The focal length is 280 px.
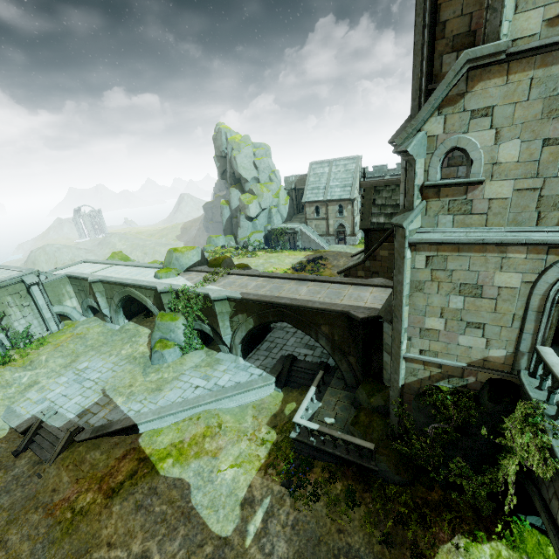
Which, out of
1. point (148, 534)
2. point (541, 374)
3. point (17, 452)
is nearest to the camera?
point (541, 374)

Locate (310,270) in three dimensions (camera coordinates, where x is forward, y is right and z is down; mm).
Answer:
(37250, 4132, -1222)

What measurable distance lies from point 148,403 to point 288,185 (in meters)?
44.8

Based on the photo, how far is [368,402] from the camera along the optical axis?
13469 millimetres

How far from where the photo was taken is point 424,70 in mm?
9242

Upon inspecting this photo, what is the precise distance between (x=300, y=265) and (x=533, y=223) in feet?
107

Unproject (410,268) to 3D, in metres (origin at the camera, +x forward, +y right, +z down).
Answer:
(9.46, 4.42, -0.37)

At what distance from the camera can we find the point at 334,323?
14727 millimetres

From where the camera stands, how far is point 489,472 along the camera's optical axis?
31.1 feet

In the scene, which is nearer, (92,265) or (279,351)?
(279,351)

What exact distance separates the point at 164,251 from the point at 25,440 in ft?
211

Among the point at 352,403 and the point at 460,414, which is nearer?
the point at 460,414

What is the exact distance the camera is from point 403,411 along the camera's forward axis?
1112cm

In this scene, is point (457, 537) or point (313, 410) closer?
point (457, 537)

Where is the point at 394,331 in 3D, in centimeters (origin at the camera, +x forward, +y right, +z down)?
(1069, 439, 199)

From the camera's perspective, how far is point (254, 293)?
678 inches

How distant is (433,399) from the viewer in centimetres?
1008

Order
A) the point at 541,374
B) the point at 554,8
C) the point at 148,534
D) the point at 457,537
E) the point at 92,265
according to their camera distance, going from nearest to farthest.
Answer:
the point at 554,8, the point at 541,374, the point at 457,537, the point at 148,534, the point at 92,265

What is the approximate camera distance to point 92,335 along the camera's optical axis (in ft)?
83.5

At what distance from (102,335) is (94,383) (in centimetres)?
740

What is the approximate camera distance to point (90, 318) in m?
28.7

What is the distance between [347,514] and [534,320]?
9688mm

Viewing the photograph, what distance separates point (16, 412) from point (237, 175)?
44.4 metres
